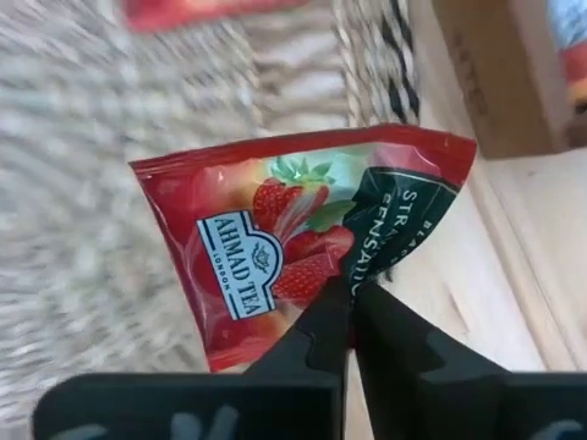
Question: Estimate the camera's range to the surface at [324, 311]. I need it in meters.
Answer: Maybe 0.082 meters.

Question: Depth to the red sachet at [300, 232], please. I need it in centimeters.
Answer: Looks like 10.0 centimeters.

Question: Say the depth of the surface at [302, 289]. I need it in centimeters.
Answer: Approximately 10.2 centimeters.

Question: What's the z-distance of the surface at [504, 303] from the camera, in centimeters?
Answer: I'd say 15.9 centimeters.

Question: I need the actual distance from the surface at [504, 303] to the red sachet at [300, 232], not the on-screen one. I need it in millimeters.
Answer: 108 millimeters

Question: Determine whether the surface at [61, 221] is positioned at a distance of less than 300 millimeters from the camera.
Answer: Yep.

